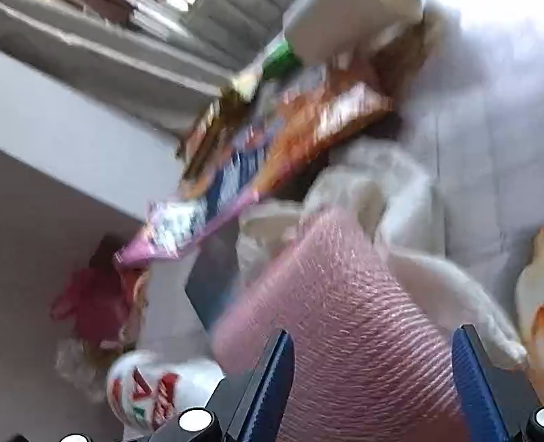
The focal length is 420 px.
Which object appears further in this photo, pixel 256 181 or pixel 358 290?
pixel 256 181

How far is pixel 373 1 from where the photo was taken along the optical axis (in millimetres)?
216

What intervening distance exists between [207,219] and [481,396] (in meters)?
0.220

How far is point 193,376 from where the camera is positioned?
0.208 metres

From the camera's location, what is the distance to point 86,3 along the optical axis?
1.314 metres

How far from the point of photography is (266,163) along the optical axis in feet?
0.829

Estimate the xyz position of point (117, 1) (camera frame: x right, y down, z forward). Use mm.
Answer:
(-633, -819, 1361)

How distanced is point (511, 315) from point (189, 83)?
1.342 metres

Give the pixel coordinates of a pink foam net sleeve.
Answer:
[362,370]

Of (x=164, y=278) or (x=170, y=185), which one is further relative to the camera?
(x=170, y=185)

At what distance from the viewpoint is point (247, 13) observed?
6.517ft

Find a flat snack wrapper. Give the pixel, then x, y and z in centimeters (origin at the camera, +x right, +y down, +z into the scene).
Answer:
(281, 130), at (0.5, -5.9, 27.1)

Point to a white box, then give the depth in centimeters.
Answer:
(349,1), 22.5 centimeters

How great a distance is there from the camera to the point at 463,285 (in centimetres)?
11.9

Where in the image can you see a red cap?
(99, 304)

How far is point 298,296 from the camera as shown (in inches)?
5.46

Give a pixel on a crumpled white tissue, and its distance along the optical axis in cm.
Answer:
(410, 212), 15.6 cm

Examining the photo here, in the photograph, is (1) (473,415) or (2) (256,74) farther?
(2) (256,74)

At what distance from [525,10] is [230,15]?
2110 mm

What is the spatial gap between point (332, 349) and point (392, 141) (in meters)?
0.136

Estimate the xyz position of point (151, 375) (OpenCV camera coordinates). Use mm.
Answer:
(-76, 90, 234)

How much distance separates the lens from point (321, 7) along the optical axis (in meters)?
0.242
